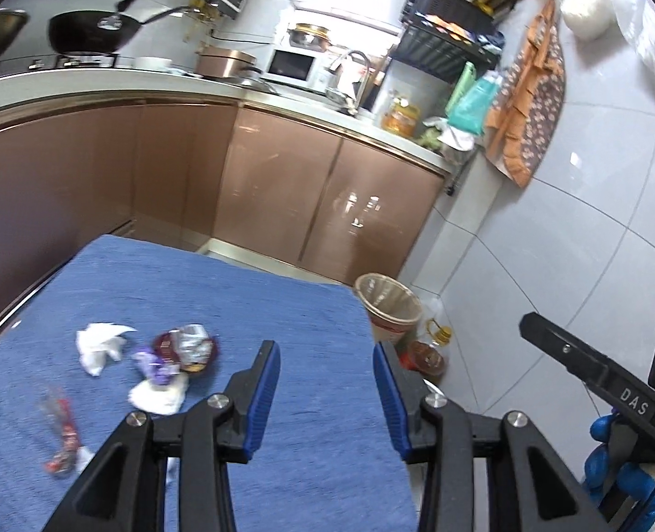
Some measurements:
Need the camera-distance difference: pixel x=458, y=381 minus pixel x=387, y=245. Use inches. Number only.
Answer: -18.2
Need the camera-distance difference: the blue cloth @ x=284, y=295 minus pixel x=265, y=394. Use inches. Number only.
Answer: 16.3
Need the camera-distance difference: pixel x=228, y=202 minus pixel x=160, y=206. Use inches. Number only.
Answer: 17.8
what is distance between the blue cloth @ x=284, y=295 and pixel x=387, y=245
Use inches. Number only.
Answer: 31.8
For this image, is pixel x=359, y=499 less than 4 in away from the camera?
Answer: No.
